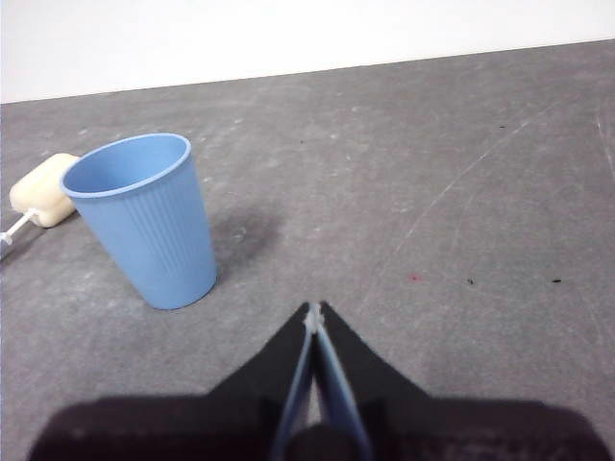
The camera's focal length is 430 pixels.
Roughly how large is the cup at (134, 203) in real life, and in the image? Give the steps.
Real size ≈ 12.1 cm
Opposite edges: (120, 140), (157, 307)
Size in the image = √((157 − 120)² + (307 − 140)²) = 171 px
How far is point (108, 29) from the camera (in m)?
0.74
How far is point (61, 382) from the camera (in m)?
0.27
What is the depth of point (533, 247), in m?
0.30
